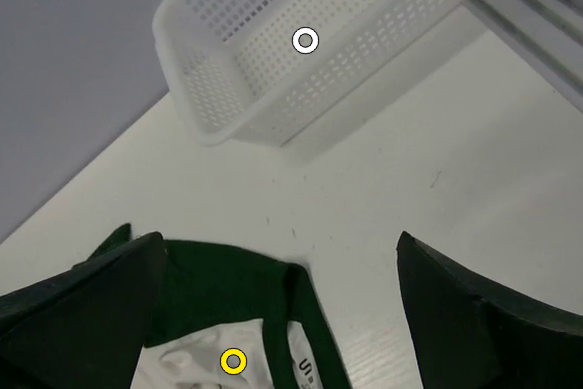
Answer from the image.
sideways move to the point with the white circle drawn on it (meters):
right: 0.018
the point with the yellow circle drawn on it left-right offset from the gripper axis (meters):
left: 0.055
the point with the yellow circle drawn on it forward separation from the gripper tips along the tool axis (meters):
0.049
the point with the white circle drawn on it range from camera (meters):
0.510
